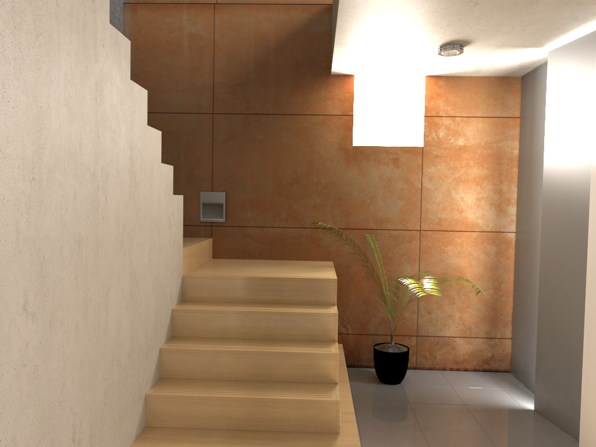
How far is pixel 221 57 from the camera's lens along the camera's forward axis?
175 inches

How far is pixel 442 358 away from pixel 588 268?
1941 millimetres

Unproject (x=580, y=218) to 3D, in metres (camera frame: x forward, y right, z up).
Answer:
(3.19, 1.75, 0.03)

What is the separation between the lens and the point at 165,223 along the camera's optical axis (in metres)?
3.09

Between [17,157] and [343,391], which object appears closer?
[17,157]

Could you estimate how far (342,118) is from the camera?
174 inches

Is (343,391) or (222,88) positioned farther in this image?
(222,88)

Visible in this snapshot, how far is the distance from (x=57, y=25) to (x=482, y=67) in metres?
3.29

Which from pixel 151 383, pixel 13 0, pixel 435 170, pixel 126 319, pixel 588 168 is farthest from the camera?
pixel 435 170

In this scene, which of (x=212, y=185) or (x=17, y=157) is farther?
(x=212, y=185)

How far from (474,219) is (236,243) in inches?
81.0

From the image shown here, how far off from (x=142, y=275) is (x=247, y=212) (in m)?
1.85

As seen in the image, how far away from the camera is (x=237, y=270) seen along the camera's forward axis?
3788 mm

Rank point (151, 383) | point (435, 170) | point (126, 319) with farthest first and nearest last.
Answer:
point (435, 170) > point (151, 383) > point (126, 319)

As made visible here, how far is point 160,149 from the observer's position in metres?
2.96

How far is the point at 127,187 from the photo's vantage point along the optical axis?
246 cm

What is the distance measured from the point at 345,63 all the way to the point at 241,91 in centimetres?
96

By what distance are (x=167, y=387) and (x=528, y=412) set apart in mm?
2478

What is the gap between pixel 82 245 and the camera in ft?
6.56

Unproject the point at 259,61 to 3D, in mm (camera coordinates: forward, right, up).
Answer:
(4421, -327, 1388)

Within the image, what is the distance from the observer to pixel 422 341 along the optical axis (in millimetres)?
4470

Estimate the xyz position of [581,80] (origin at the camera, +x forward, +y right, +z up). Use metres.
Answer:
(3.20, 1.76, 0.89)

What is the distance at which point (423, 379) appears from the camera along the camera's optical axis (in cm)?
425
